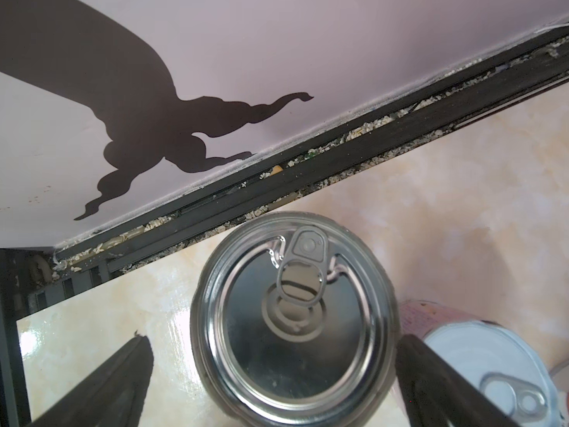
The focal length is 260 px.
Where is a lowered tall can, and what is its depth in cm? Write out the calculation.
Pixel: (296, 327)
Opposite edges: (191, 329), (399, 329)
Size in pixels = 399 - 191 = 208 px
Actual size ≈ 8.8 cm
Depth = focal length · actual size / size in pixels = 260 · 8.8 / 208 = 11.0 cm
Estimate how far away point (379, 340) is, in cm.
10.4
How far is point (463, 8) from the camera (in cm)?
19.6
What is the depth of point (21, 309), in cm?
24.7
